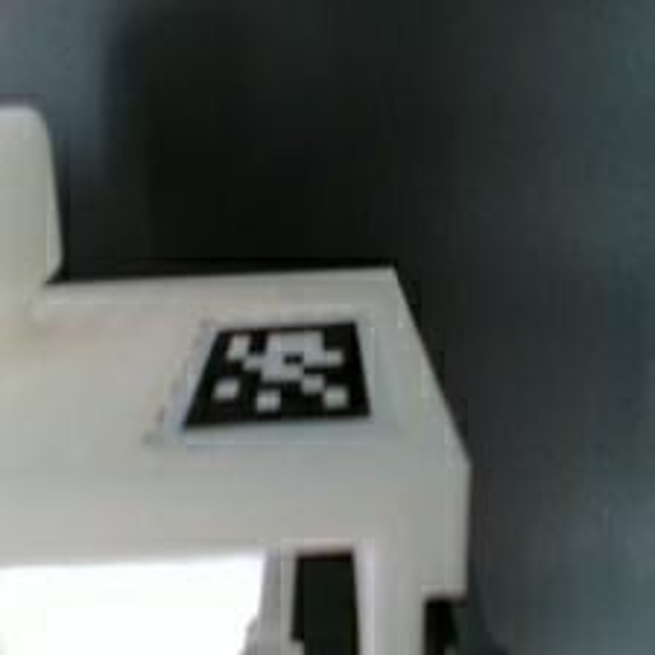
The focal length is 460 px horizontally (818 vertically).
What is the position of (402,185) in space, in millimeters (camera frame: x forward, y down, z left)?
(89, -15, -13)

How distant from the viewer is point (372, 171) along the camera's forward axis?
88 mm

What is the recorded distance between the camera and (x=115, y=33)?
8.4 cm

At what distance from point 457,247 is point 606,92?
3.1 centimetres

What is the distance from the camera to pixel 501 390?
9.5cm

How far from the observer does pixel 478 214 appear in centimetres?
8.9

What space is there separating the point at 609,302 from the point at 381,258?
46 millimetres

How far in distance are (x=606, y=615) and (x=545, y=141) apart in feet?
0.203

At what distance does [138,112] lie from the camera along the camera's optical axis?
0.284 ft

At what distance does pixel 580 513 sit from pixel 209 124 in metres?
0.089

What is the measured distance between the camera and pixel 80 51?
0.085 meters

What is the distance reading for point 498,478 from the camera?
98 millimetres

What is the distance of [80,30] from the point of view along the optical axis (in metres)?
0.084

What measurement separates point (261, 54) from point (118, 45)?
2.6 centimetres

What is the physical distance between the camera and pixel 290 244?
0.090 meters

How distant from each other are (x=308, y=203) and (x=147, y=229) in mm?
31

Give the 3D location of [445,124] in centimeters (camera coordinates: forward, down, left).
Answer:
(8.7, -2.1, -2.1)

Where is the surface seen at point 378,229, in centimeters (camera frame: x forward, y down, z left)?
(9.0, -1.0, -0.9)
